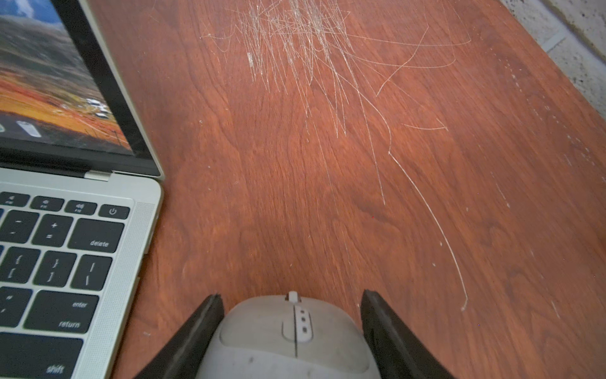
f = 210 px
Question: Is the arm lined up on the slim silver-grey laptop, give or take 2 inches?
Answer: No

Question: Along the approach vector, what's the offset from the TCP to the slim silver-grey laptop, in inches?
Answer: 2.4 inches

